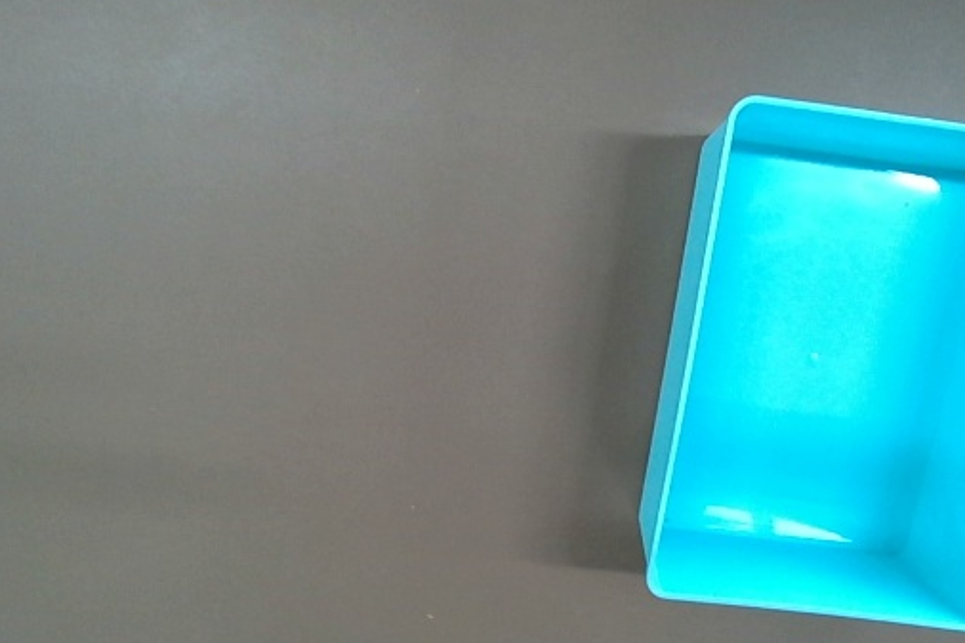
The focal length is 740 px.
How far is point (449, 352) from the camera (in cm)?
55.9
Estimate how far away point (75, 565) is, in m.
0.60
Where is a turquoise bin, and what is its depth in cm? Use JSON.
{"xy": [891, 269], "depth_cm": 54.2}
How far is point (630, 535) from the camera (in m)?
0.59
